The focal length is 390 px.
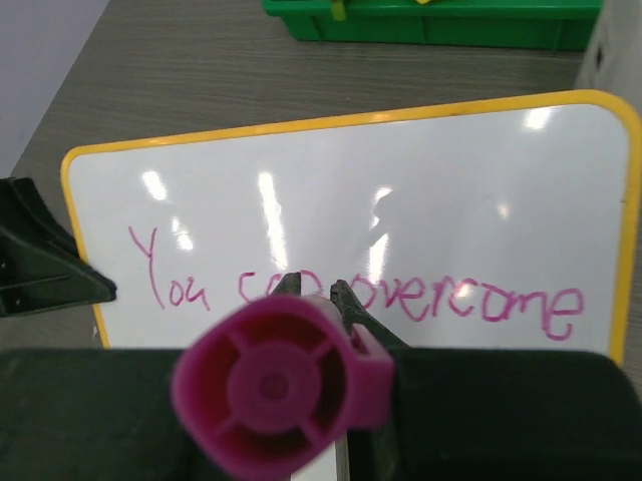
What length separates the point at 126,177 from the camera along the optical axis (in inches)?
10.43

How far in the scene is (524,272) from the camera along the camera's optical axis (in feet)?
0.617

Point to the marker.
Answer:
(281, 386)

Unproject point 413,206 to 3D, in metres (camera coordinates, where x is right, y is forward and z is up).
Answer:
(0.046, 0.200, 0.017)

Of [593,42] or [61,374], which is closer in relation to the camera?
[61,374]

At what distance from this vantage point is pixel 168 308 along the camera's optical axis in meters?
0.283

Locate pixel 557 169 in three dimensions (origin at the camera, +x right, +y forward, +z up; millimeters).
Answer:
(104, 172, 31)

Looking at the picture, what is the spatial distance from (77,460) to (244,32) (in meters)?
0.587

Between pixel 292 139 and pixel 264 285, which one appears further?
pixel 264 285

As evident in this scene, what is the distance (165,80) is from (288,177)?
1.431 ft

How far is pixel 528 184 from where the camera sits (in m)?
0.178

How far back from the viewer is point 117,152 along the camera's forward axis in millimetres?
262

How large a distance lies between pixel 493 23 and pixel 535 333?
296 mm

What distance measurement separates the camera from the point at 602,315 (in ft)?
0.591

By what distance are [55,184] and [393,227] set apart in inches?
22.14

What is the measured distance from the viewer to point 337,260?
0.223m

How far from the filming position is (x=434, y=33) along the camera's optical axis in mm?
391

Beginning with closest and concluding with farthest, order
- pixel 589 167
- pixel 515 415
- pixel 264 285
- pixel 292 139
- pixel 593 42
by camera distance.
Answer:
pixel 515 415 < pixel 589 167 < pixel 292 139 < pixel 264 285 < pixel 593 42
